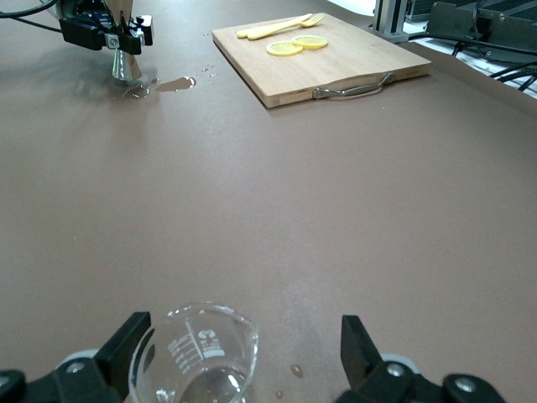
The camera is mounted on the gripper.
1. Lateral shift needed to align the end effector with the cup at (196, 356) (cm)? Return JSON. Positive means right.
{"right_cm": -3.0}
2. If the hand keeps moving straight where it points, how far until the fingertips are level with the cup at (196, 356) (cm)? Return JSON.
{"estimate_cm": 1.1}
